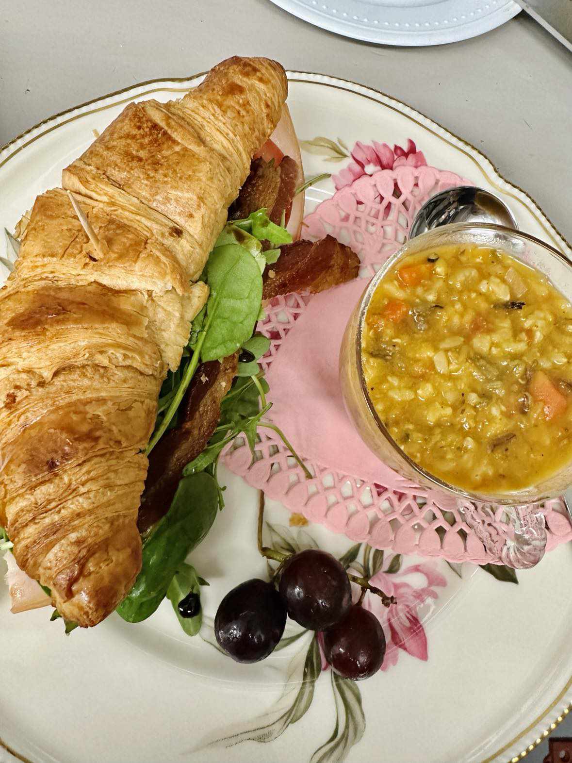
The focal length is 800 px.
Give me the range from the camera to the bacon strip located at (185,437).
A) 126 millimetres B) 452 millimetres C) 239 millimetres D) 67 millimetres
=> C) 239 millimetres
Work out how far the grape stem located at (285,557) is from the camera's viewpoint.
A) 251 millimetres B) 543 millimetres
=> A) 251 millimetres
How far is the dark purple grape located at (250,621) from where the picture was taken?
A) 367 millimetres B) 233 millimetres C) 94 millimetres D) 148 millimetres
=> B) 233 millimetres
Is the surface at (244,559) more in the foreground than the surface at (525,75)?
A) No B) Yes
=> B) Yes
